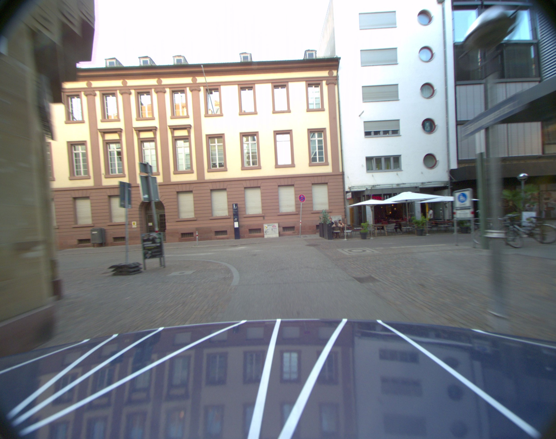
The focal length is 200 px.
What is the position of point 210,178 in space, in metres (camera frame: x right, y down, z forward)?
(-5.45, -3.40, 15.50)

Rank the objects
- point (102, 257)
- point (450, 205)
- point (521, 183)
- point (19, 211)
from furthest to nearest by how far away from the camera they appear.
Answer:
1. point (521, 183)
2. point (102, 257)
3. point (450, 205)
4. point (19, 211)

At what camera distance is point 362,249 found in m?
9.18

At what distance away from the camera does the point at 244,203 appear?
15.6m

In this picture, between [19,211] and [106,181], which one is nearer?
[19,211]

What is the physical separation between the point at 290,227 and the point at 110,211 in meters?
14.5

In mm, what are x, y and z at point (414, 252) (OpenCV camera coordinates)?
(5202, 1202, 7520)

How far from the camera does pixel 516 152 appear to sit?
1565 cm

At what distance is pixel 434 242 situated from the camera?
400 inches

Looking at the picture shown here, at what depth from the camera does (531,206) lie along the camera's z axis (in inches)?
522

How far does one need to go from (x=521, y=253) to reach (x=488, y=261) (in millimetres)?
1995

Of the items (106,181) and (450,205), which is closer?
(450,205)

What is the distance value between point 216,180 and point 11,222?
44.6ft

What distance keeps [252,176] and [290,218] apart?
4.57 meters

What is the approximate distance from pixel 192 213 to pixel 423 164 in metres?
19.1

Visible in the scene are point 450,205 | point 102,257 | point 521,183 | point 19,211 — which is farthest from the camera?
point 521,183

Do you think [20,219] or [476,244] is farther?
[476,244]

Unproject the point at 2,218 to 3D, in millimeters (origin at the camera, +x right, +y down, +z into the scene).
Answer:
(-3213, -36, 2266)

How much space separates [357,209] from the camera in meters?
17.0

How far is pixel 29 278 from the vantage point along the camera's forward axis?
2486 mm

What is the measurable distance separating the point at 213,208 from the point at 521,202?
22.0 meters

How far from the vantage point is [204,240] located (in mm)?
15533

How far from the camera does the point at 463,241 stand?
1010 centimetres
